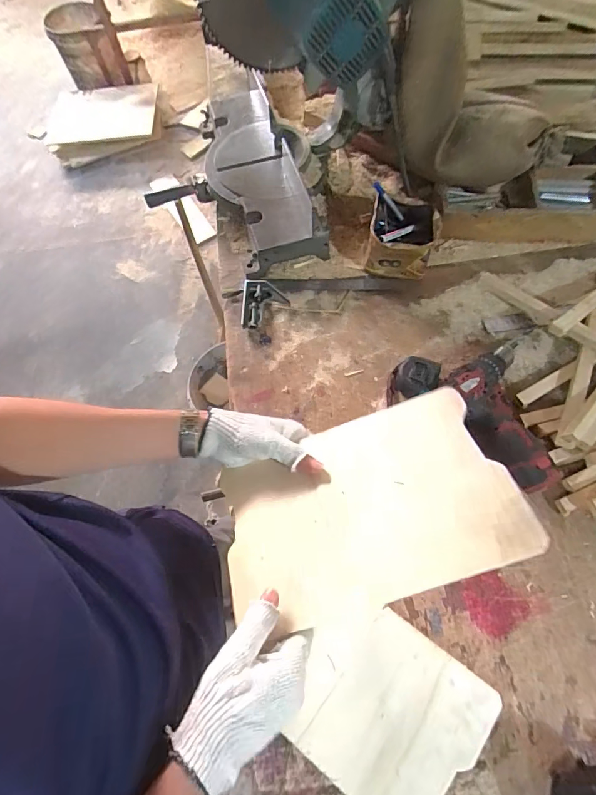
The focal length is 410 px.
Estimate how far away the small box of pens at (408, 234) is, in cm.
72.3
